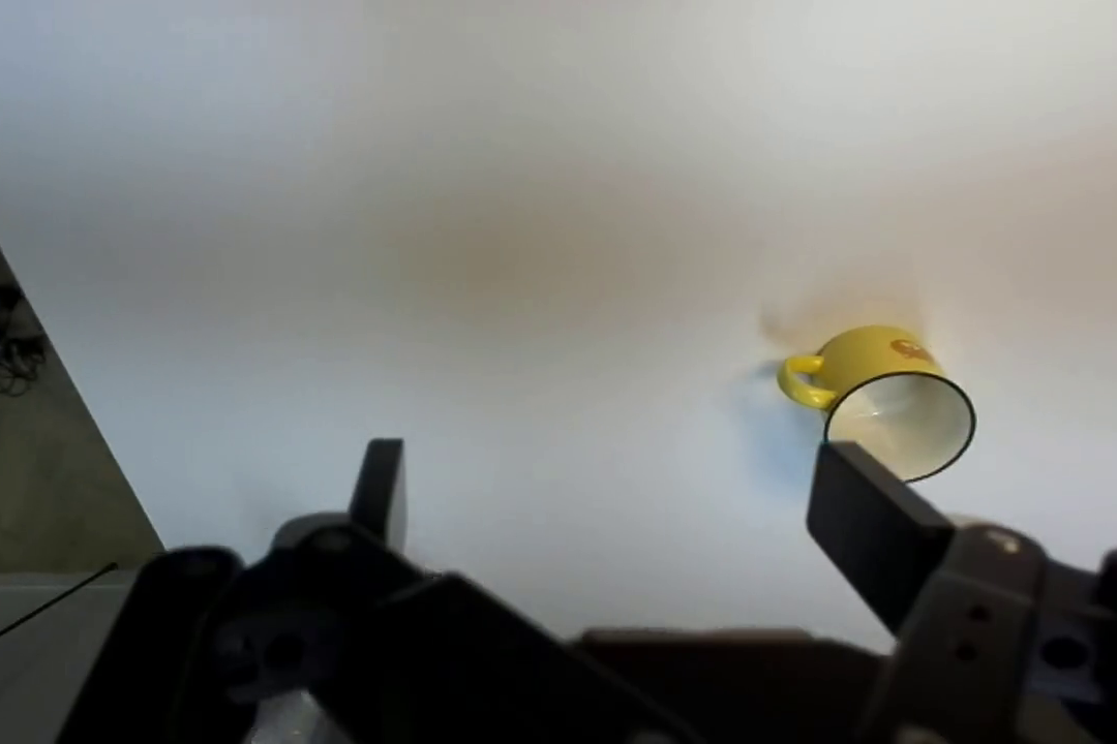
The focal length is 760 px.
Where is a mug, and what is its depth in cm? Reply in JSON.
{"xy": [896, 406], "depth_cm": 58.7}
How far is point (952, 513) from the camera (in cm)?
65.2
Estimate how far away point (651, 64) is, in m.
0.505
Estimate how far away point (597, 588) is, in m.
0.781
